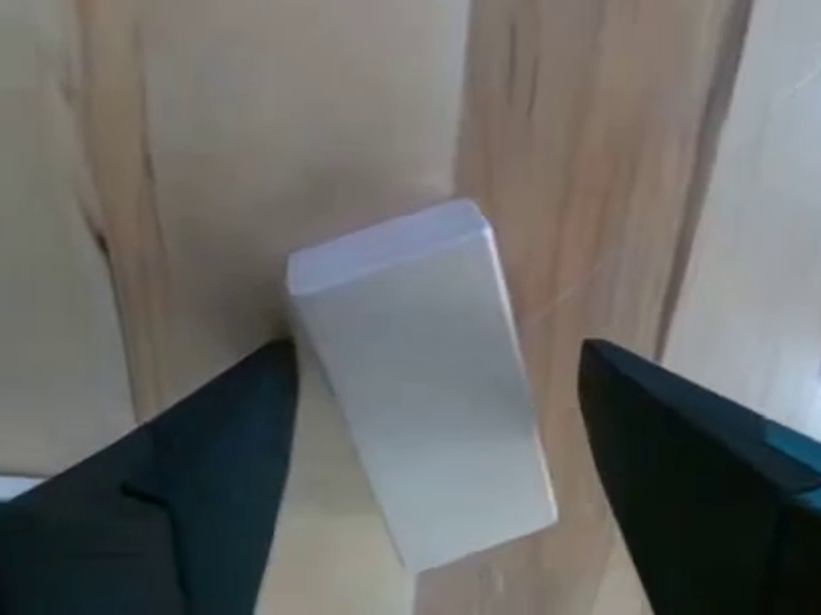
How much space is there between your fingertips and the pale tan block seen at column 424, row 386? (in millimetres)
Roughly 11 mm
